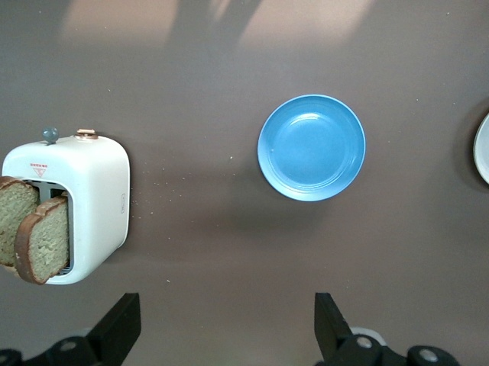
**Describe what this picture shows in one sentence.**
A white toaster holding two slices of bread, a blue plate and part of a white object sit on a grayish-brown surface, with black gripper parts visible at the bottom edge.

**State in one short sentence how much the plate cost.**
The photo can't tell me what the plate cost.

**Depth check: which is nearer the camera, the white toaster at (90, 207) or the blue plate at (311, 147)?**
the white toaster

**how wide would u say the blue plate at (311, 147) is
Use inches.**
7.8 inches

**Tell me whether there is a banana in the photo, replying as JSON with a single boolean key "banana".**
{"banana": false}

